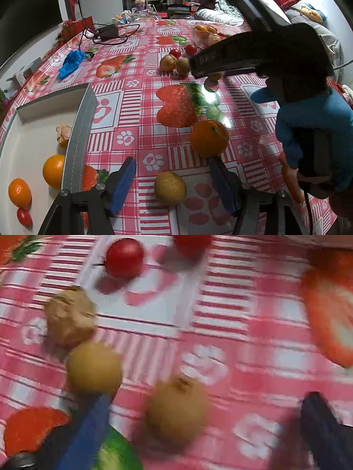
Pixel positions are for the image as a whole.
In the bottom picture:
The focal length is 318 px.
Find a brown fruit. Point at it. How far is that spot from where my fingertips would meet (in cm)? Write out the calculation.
Where the fingertips would meet: at (206, 399), depth ~ 12.9 cm
Brown fruit: at (177, 412), depth ~ 10.9 cm
Ahead = object depth - fingertip depth = 10.9 - 12.9 = -2.0 cm
Right of the fingertips ~ -1.1 cm
Down from the fingertips ~ -0.1 cm
Distance = sqrt(ahead**2 + right**2 + down**2) = sqrt((-2.0)**2 + (-1.1)**2 + (-0.1)**2) = 2.3 cm
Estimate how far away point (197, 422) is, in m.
0.11
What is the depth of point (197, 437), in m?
0.12
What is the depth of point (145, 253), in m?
0.17
